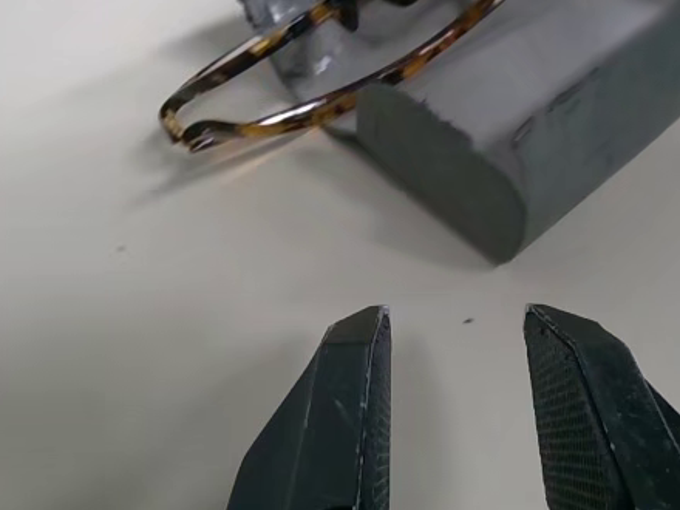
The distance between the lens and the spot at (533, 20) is 7.8 inches.
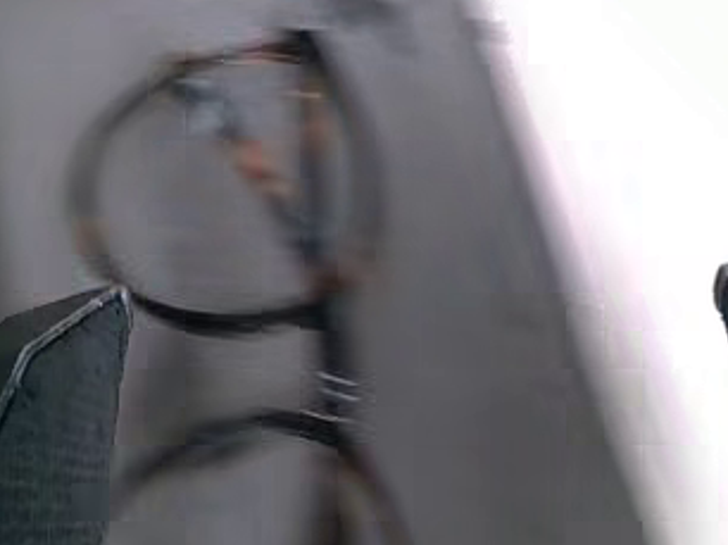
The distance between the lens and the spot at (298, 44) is 7.2 inches.
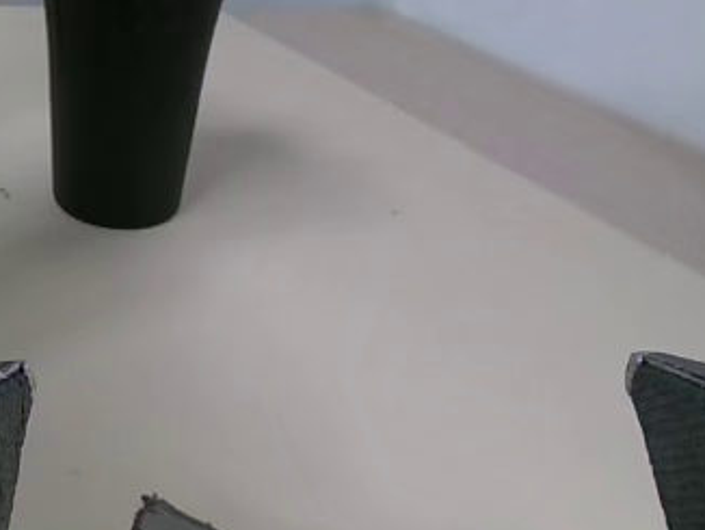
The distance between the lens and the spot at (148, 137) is 13.8 inches.
